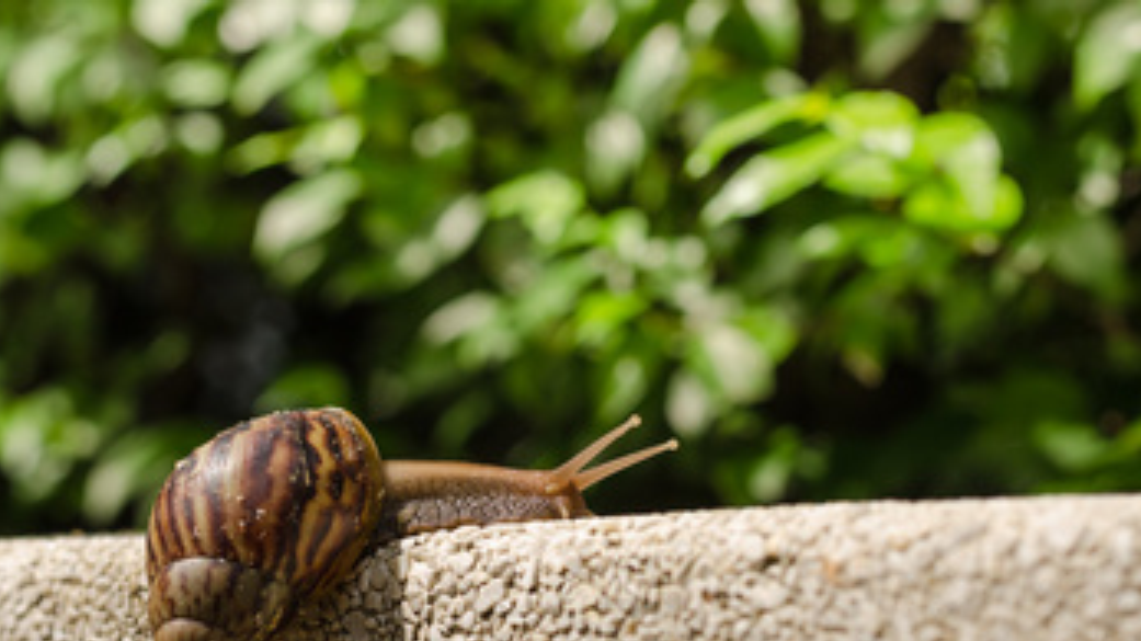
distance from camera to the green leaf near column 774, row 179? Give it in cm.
55
